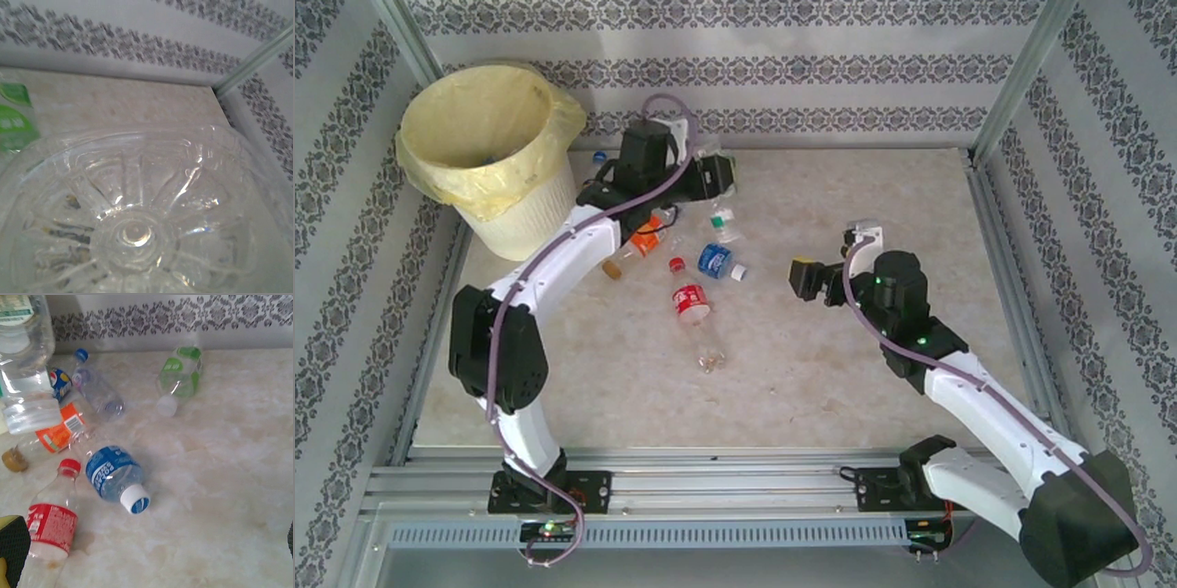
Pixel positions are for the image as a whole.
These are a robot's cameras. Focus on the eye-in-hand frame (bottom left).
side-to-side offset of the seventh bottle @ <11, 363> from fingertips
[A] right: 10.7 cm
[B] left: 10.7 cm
B
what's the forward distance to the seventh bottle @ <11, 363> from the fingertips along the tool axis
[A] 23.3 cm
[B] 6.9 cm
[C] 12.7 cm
C
